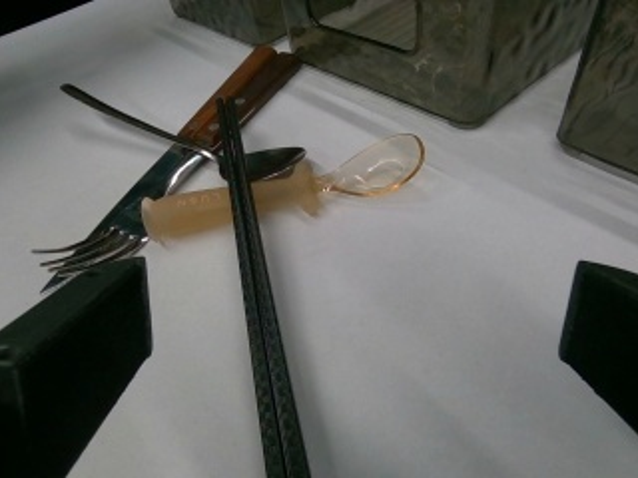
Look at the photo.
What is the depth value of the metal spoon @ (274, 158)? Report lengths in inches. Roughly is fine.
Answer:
8
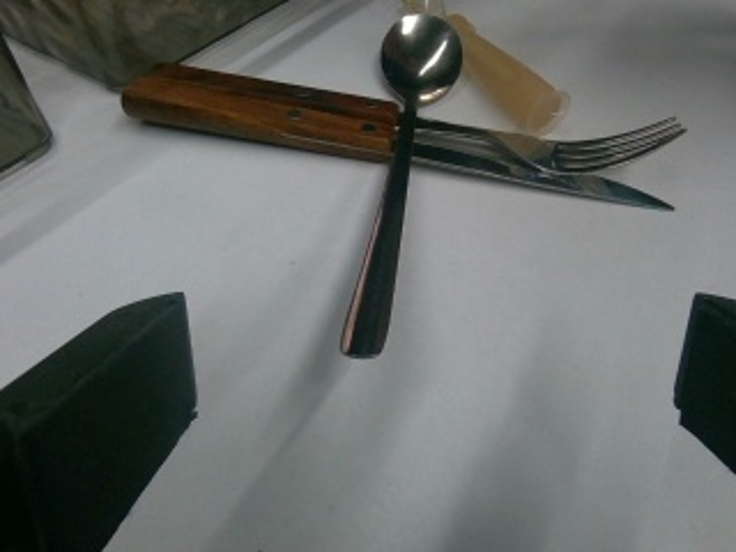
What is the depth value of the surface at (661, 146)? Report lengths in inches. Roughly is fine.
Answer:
8
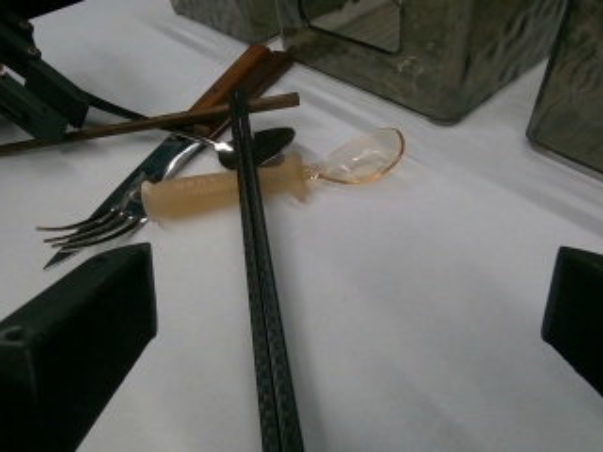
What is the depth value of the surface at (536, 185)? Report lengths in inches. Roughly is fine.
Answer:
7
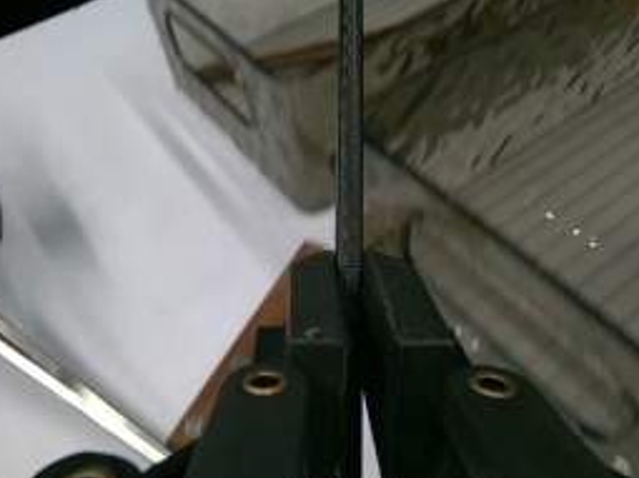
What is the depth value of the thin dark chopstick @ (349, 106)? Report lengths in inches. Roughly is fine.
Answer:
4
